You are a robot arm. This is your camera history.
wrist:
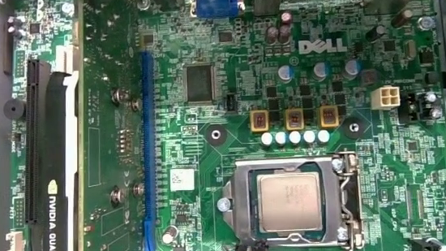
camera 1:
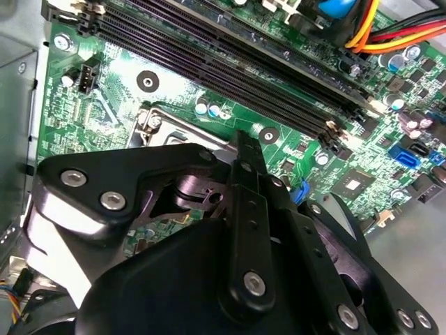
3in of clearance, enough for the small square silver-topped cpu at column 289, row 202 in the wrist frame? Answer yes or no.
yes

